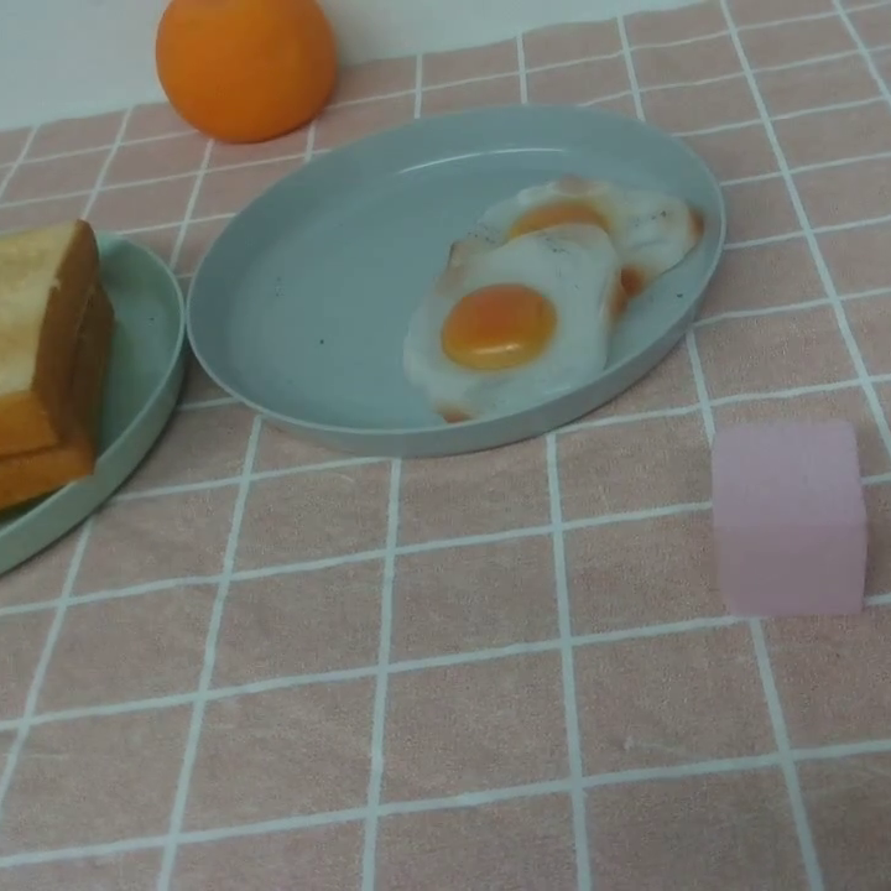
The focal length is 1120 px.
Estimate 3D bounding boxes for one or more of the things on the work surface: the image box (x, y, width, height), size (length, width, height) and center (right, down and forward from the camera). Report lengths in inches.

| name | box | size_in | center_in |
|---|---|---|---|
| pink block | [712, 421, 155, 195] | [1.3, 1.3, 1.4] | [3.3, 0.8, 10.6] |

